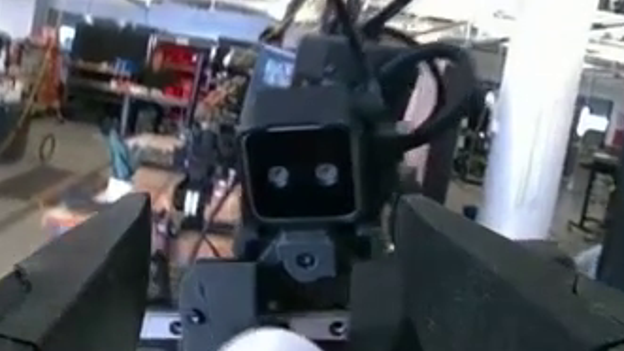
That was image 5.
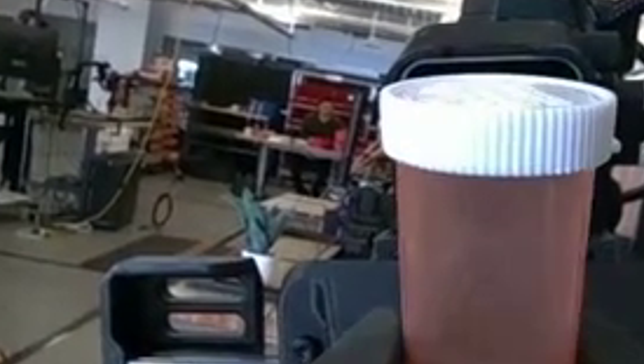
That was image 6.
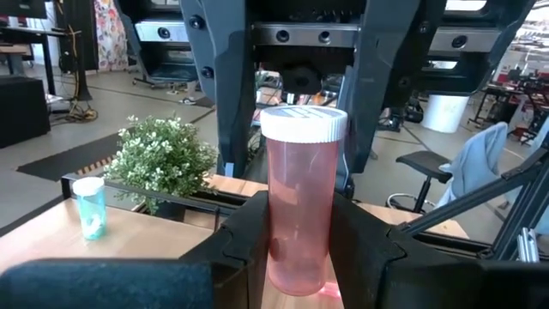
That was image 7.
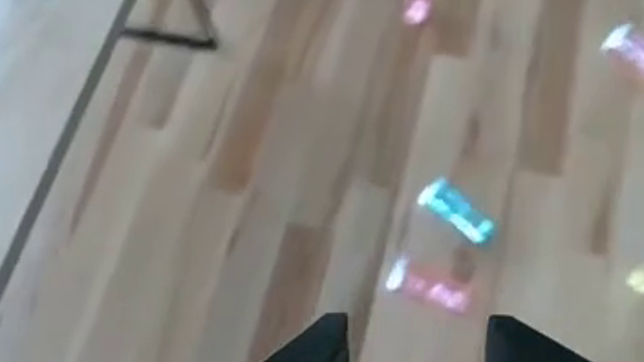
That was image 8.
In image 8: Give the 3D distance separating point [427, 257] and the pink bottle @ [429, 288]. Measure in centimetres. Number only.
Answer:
2.7
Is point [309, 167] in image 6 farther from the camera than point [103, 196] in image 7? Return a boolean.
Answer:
True
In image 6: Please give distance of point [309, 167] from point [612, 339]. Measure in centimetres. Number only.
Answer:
585.4
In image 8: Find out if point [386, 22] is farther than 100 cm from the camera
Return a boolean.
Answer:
False
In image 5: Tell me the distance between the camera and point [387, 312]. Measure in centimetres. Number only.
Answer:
21.8
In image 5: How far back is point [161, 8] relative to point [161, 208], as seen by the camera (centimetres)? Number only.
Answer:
370.2
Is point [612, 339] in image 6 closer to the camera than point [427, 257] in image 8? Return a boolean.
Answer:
True
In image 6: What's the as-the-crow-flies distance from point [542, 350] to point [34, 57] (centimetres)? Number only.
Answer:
640.0
